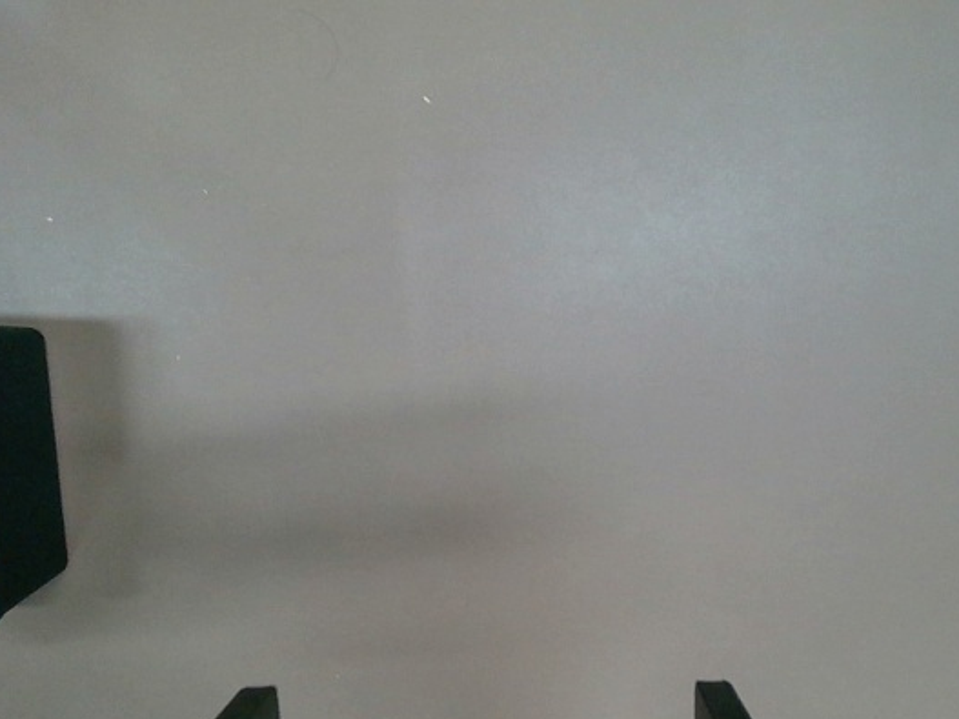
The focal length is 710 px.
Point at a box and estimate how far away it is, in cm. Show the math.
Location: (4, 474)
Endpoints: (8, 326), (8, 610)
Size in the image = 610 - 326 = 284 px
True size ≈ 22.5 cm
Depth = focal length × true size / size in the image = 710 × 22.5 / 284 = 56.2 cm
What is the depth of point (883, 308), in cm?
58.4
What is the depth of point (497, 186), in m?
0.57
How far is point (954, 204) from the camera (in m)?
0.57
